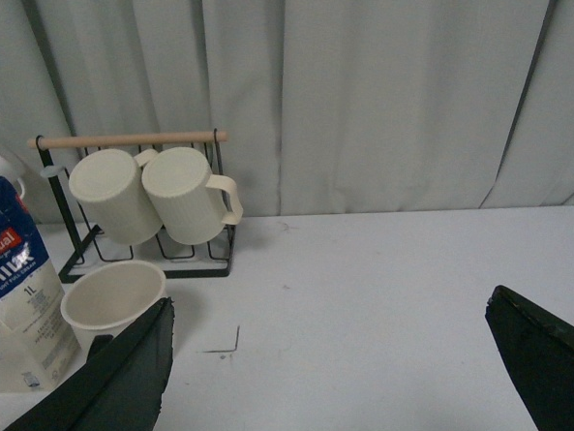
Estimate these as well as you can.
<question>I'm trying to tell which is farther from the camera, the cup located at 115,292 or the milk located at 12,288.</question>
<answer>The cup is deeper.</answer>
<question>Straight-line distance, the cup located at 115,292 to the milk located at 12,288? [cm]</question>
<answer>10.6cm or so.</answer>
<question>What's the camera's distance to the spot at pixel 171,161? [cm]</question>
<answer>About 42.8cm from the camera.</answer>
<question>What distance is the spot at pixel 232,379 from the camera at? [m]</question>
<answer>About 0.378m from the camera.</answer>
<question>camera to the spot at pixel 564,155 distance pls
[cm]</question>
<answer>About 57.1cm from the camera.</answer>
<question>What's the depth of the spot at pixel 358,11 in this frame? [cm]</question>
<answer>44.6cm, roughly.</answer>
